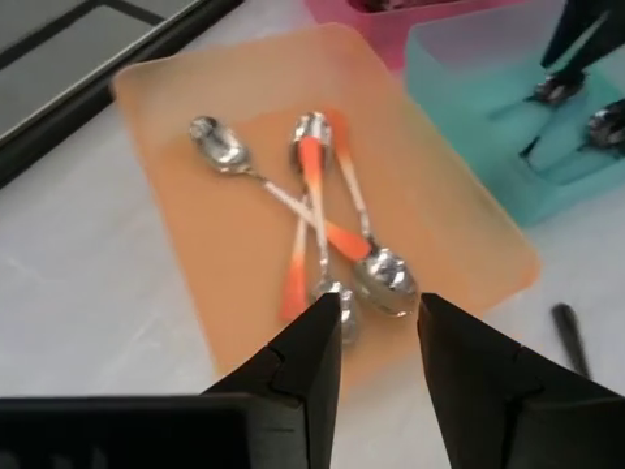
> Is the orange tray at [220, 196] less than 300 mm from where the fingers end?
yes
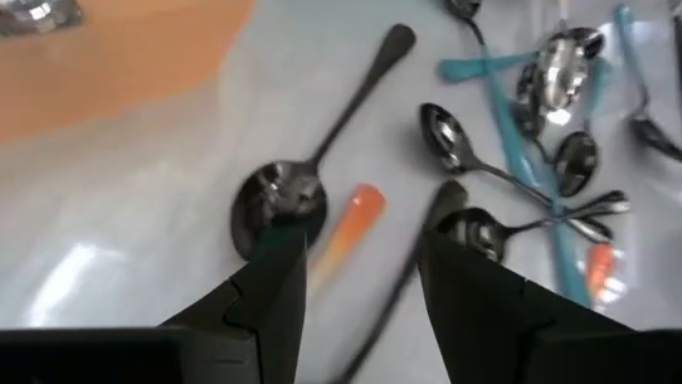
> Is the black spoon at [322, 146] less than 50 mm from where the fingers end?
no
